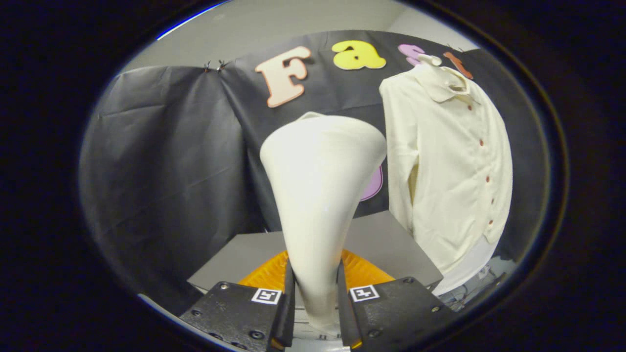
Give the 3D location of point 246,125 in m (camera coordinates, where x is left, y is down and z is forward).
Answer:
(0.271, -0.253, 0.542)

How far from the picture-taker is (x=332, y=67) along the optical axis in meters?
0.471

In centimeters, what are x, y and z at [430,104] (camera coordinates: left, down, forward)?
(-21.8, -17.1, 21.4)

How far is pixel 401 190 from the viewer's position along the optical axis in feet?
0.984

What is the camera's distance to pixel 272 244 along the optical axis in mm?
398

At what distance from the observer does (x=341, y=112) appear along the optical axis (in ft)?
1.744

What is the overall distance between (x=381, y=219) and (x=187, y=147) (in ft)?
2.163

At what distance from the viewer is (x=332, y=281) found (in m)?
0.095

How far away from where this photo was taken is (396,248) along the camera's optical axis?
10.17 inches

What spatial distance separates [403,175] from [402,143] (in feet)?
0.218

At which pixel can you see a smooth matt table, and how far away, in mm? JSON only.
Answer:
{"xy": [386, 239], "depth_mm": 296}

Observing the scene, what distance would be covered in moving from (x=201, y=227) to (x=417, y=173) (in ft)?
2.018

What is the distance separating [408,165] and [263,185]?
50.1 centimetres

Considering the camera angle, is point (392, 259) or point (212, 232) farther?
point (212, 232)

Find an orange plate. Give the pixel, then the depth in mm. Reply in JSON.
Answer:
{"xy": [361, 271], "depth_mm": 89}

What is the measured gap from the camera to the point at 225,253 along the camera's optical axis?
368 millimetres

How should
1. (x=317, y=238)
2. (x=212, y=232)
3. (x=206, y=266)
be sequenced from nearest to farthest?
1. (x=317, y=238)
2. (x=206, y=266)
3. (x=212, y=232)

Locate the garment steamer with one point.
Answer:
(320,195)

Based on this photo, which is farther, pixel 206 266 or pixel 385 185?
pixel 385 185

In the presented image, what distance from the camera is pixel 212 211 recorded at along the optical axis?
449 millimetres
